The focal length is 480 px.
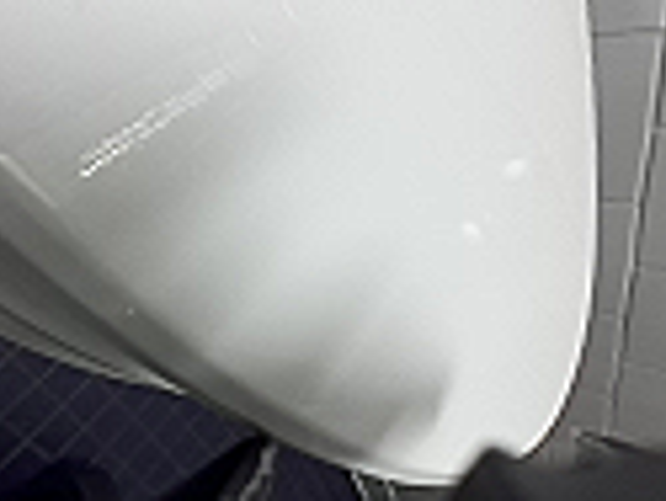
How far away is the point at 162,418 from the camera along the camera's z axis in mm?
784

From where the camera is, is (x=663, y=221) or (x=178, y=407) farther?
(x=178, y=407)

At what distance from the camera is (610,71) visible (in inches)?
16.59

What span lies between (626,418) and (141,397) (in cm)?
71.6

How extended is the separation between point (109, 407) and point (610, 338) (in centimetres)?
69.4

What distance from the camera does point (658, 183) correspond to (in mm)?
464

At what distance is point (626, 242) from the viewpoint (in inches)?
19.90

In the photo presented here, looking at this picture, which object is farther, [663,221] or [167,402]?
[167,402]

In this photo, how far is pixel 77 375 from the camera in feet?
2.129

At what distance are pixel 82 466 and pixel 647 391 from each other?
761mm

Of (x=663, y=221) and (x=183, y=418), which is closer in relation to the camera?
(x=663, y=221)

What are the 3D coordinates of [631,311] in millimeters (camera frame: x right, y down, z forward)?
(349, 72, 557)

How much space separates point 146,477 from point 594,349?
701mm

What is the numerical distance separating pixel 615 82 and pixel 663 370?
0.378 m

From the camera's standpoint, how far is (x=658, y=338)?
566mm

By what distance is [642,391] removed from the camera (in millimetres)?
624

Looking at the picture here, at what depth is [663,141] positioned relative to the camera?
442 mm

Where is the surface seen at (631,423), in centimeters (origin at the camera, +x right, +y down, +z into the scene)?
(42.2, 24.5, 66.8)

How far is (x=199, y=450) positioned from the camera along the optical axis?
0.862 meters

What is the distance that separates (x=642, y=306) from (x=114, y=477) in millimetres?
763

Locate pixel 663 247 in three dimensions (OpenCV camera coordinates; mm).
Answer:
(345, -3, 498)
